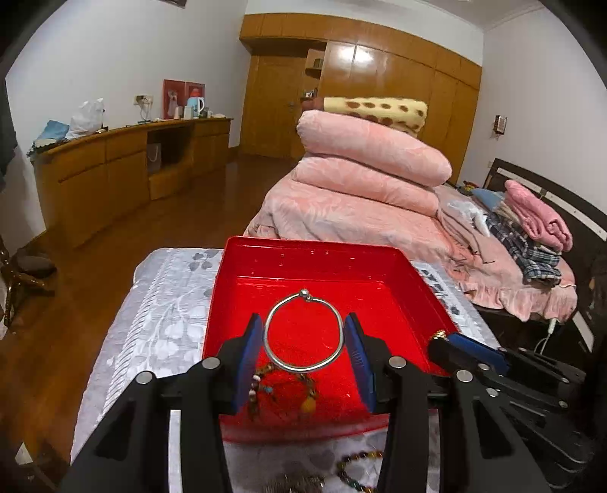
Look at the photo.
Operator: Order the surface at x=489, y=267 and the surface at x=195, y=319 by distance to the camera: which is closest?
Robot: The surface at x=195, y=319
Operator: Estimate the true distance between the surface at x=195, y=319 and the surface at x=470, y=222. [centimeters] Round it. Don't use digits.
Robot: One hundred sixteen centimetres
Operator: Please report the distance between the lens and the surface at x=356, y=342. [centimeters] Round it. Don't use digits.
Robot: Nine centimetres
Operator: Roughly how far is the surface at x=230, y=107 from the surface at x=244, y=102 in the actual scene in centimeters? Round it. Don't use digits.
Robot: Forty-six centimetres
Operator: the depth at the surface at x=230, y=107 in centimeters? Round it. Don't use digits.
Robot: Two hundred eighty-six centimetres
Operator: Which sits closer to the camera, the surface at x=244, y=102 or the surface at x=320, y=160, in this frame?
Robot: The surface at x=320, y=160
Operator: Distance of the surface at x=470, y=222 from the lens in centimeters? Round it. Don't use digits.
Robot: Ninety centimetres
